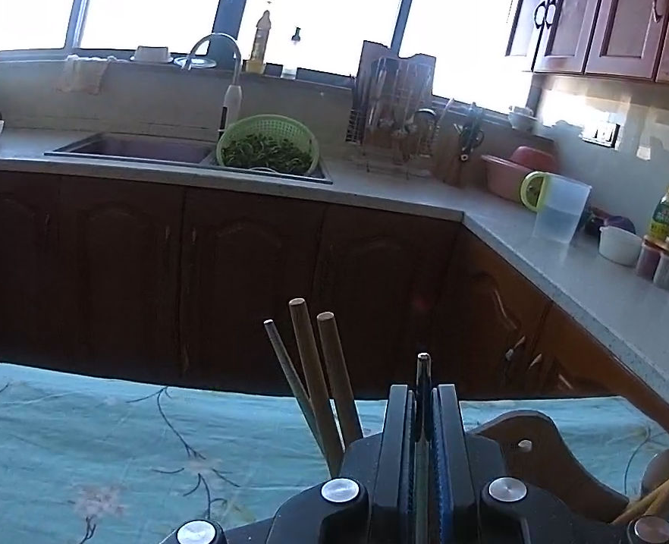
point x=311, y=7 further from lens than point x=584, y=488
A: No
B: Yes
Answer: B: Yes
Depth of point x=540, y=109 from the viewer?
A: 1.79m
B: 3.65m
C: 7.43m
Answer: A: 1.79m
nearer the camera? point x=196, y=304 or point x=86, y=48
A: point x=196, y=304
B: point x=86, y=48
Answer: A: point x=196, y=304
Of the two, point x=403, y=140 and point x=284, y=237, which one is farther back?
A: point x=403, y=140
B: point x=284, y=237
Answer: A: point x=403, y=140
